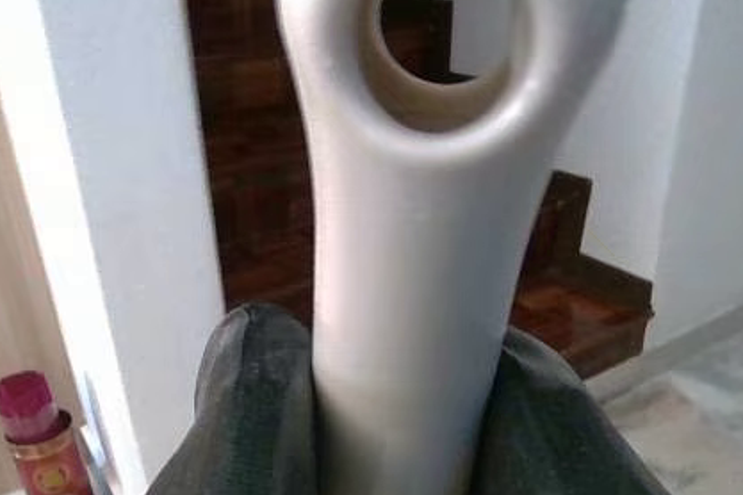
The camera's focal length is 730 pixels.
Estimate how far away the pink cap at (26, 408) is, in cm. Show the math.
True size ≈ 9.0 cm
Endpoints: (14, 377), (38, 436)
Size in the image = √((38 − 14)² + (436 − 377)²) = 64 px
Depth = focal length × true size ÷ size in the image = 730 × 9.0 ÷ 64 = 102.7 cm
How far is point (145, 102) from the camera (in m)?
0.72
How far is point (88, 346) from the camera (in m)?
0.95
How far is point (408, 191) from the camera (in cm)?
6.1
